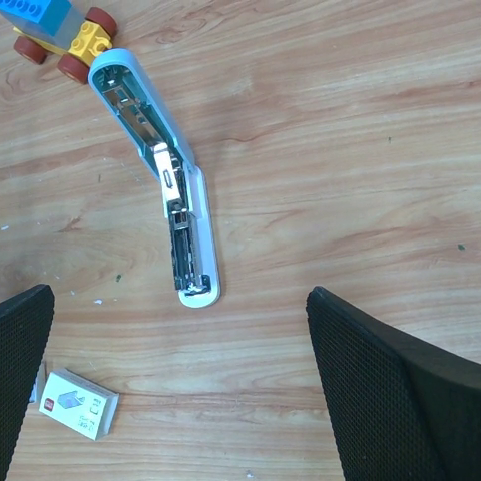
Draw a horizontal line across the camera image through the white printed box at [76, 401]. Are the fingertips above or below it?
above

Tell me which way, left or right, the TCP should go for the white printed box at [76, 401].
left

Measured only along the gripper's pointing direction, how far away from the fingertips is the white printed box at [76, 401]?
2.9 cm

